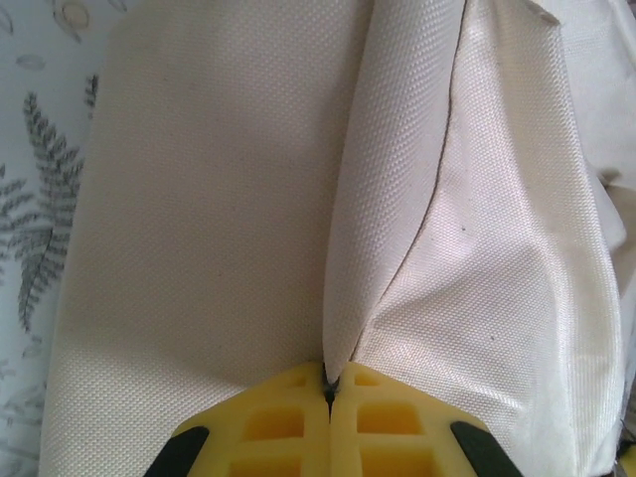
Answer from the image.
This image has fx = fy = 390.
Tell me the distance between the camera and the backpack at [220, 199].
0.105 m
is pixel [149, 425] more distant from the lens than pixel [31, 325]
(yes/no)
no
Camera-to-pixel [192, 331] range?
0.106 m
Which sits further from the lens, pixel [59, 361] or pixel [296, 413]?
pixel [59, 361]
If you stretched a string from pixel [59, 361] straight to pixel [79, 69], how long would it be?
0.094 m
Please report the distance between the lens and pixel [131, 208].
0.104 m
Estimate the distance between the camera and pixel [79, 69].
0.128 m
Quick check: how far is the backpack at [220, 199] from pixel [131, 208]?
0.024 m
